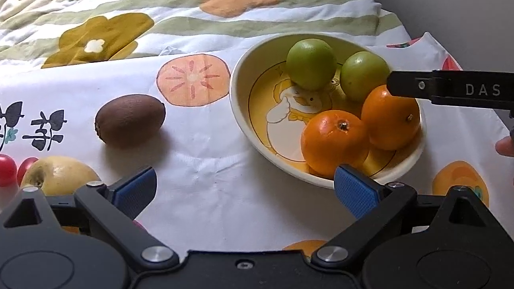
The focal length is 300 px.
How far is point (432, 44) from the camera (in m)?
0.382
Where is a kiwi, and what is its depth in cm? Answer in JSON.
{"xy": [127, 121], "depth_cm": 24.4}
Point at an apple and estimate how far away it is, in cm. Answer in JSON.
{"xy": [56, 174], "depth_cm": 17.0}
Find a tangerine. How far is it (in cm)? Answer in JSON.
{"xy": [335, 137], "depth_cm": 22.7}
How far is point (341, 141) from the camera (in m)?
0.226
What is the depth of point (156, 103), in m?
0.264
